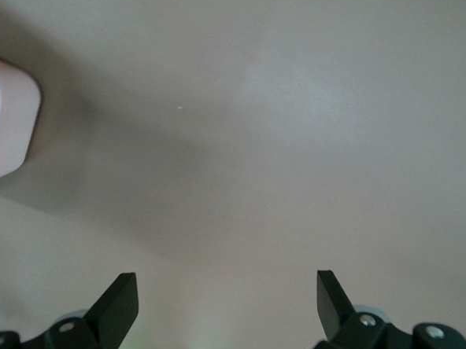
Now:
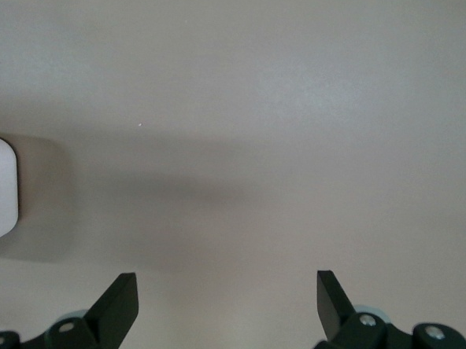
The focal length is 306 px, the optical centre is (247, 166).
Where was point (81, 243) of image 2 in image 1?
[82, 203]
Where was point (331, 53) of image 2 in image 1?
[384, 99]
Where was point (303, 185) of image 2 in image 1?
[316, 210]
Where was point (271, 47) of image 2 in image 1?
[332, 76]
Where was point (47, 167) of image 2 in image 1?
[70, 119]
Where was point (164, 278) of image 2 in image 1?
[155, 258]
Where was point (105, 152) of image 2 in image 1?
[135, 122]
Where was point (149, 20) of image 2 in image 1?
[222, 8]
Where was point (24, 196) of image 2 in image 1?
[35, 141]
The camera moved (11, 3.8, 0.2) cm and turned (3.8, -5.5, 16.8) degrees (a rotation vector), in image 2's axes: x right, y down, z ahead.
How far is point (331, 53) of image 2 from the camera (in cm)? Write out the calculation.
In image 1: (384, 99)
Lens distortion: small
With the camera's turn undone = (384, 99) rotated by (-3.8, 5.5, -16.8) degrees = (394, 75)
Shift in x = 394 - 331 = 63 px
Pixels from centre = 394 - 247 = 147 px
Depth = (focal length × move right - pixels from centre × move ahead) / shift = (306 × 11 - 147 × 0.2) / 63 = (3366 - 29.4) / 63 = 3336.6 / 63 = 53.0 cm
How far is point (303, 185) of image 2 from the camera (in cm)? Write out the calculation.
In image 1: (316, 210)
Lens distortion: small
With the camera's turn undone = (316, 210) rotated by (-3.8, 5.5, -16.8) degrees = (361, 205)
Shift in x = 361 - 303 = 58 px
Pixels from centre = 361 - 247 = 114 px
Depth = (focal length × move right - pixels from centre × move ahead) / shift = (306 × 11 - 114 × 0.2) / 58 = (3366 - 22.8) / 58 = 3343.2 / 58 = 57.6 cm
